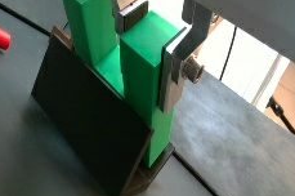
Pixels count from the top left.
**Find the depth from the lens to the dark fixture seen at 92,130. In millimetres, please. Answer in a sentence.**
The depth of the dark fixture seen at 92,130 is 158 mm.

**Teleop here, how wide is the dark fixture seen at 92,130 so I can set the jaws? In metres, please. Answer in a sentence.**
The true width of the dark fixture seen at 92,130 is 0.052 m.

